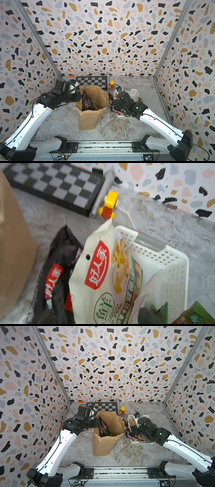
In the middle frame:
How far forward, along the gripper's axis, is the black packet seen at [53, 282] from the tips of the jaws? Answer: 60 millimetres
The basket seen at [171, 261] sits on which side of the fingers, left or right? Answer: Right
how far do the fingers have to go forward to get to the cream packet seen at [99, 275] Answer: 84 millimetres
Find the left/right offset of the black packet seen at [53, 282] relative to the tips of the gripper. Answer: Left 63 millimetres
